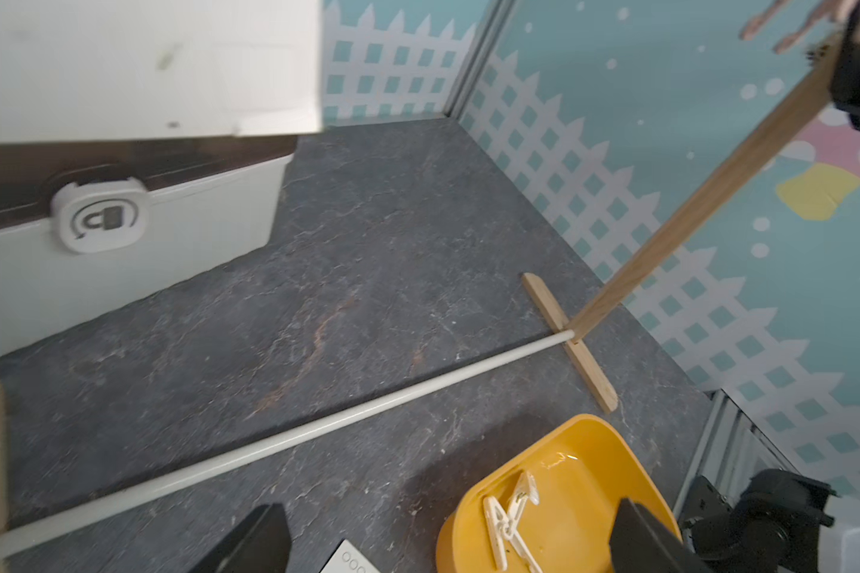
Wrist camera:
Query: Where along the depth axis is the white clothespin, counting from the camera?
(A) 64.2 centimetres
(B) 38.1 centimetres
Result: B
Query: gripper to the white clothespin: go left or go right?
(A) right
(B) left
Result: A
